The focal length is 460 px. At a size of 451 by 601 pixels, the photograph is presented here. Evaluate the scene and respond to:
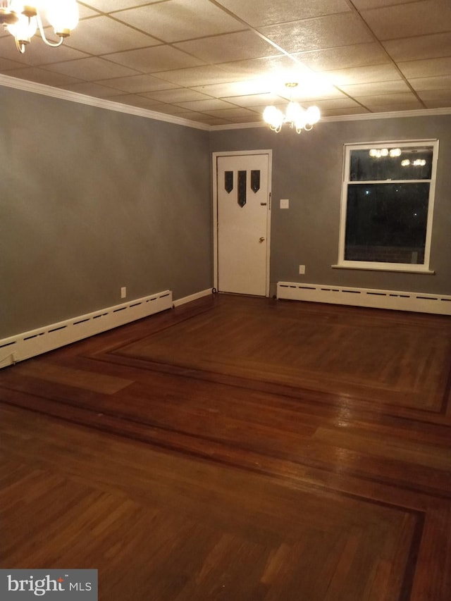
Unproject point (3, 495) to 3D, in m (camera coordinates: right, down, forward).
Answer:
(-1.10, 0.97, 2.31)

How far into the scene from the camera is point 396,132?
5.69 meters

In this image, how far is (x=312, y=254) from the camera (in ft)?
21.2

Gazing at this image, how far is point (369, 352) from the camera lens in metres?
4.44

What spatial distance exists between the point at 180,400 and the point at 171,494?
43.8 inches

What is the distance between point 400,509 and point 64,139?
13.5ft

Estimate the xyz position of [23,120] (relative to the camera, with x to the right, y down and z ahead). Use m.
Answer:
(-1.75, -1.56, 4.02)

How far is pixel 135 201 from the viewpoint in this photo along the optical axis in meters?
5.43

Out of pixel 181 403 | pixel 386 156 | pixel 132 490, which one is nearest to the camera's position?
pixel 132 490

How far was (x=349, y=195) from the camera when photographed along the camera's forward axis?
20.3 feet

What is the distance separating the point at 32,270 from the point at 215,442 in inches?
98.5

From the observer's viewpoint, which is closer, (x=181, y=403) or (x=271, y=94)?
(x=181, y=403)

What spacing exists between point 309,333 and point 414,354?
1.10 m

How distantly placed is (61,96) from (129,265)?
1908 millimetres

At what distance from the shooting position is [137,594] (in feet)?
5.72

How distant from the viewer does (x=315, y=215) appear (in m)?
6.34

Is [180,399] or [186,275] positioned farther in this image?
[186,275]

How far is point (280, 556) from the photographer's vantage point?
1.93 metres

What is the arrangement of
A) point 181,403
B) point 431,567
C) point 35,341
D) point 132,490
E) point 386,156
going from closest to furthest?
point 431,567, point 132,490, point 181,403, point 35,341, point 386,156

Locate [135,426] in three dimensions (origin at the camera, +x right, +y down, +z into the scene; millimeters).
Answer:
(-585, 821, 3021)

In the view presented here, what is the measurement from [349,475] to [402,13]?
2508mm

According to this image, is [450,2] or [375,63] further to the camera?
[375,63]

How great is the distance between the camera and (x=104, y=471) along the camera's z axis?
8.32ft
